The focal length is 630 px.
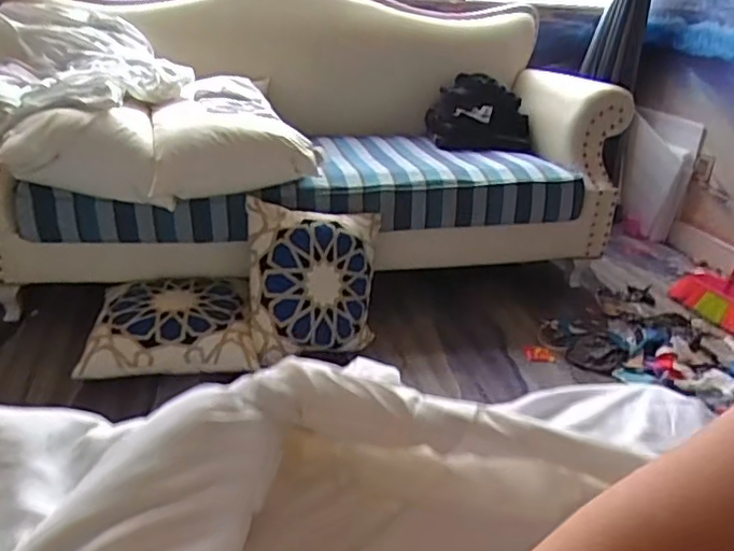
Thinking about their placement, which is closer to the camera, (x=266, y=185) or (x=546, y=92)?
(x=266, y=185)

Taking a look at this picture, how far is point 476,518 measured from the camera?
0.484 metres

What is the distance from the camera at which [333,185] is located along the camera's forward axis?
1675 mm

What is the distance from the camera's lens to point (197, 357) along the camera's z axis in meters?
1.457

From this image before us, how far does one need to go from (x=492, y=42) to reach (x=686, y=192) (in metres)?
0.962

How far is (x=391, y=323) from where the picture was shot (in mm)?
1734

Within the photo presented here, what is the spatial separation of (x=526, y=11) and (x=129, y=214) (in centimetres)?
178.0

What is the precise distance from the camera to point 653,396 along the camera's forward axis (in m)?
0.687

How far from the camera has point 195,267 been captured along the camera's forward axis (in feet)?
5.499

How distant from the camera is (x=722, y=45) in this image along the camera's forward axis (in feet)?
7.596

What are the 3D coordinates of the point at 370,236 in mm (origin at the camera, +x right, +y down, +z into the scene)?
(10, -104, 1657)

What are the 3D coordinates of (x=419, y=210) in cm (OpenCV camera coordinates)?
(14.4, -18.0, 173.3)

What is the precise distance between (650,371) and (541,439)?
121.2cm

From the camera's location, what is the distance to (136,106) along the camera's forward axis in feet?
5.640

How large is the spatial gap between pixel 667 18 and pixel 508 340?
1.508 metres

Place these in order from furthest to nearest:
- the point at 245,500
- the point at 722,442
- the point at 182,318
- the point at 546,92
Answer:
the point at 546,92, the point at 182,318, the point at 245,500, the point at 722,442

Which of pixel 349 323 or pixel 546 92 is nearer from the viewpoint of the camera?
pixel 349 323

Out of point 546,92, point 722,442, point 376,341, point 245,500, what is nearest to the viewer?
point 722,442

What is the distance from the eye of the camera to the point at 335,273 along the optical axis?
5.123ft

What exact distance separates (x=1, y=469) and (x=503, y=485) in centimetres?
37.4

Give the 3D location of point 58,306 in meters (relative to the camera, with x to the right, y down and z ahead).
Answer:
(-0.850, 0.085, 1.732)

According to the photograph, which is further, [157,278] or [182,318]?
[157,278]

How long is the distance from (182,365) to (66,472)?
0.998 metres
